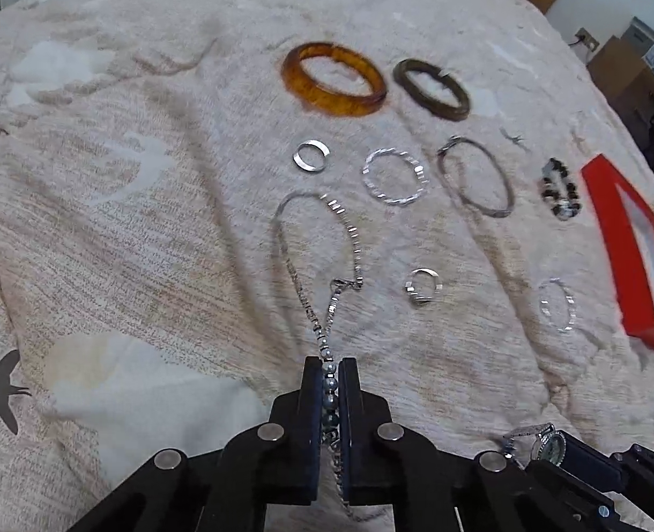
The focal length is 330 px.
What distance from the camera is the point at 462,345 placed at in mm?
175

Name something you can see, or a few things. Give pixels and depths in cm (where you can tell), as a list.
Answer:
- blanket [135,239]: 14.2 cm
- amber bangle [334,86]
- necklace [322,260]

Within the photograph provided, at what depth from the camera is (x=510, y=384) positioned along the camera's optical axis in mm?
172

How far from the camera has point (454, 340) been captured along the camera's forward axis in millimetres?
175

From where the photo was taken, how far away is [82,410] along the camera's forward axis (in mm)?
101

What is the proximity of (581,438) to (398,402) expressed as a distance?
15.6cm

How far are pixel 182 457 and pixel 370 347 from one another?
0.363ft

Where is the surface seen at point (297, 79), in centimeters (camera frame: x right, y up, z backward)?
(-2.1, 13.4, -21.0)

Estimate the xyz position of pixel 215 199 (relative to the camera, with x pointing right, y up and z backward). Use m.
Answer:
(-0.058, 0.035, -0.163)

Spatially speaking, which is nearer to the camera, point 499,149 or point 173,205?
point 173,205

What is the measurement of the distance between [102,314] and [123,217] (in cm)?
5.0

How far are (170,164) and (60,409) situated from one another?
0.445 ft

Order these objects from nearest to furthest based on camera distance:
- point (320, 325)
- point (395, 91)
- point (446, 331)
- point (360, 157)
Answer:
1. point (320, 325)
2. point (446, 331)
3. point (360, 157)
4. point (395, 91)

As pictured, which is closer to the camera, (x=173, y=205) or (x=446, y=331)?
(x=173, y=205)

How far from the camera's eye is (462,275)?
193mm

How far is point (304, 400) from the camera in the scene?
88 millimetres

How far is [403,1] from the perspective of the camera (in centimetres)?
39.4

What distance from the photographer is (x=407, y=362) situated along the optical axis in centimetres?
16.1
